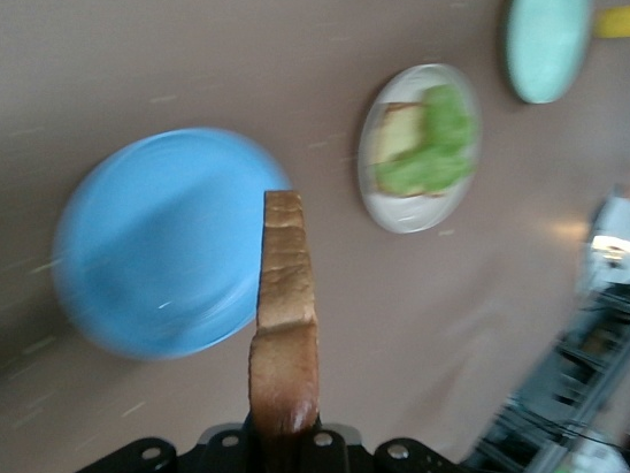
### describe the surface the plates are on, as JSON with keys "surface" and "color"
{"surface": "flat tabletop", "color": "brownish grey"}

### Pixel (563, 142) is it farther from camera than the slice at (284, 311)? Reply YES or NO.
YES

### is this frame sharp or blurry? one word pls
Blurry

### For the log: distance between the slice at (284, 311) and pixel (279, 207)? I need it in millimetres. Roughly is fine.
74

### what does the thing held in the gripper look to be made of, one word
Bread

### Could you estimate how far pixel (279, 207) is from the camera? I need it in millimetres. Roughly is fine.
207

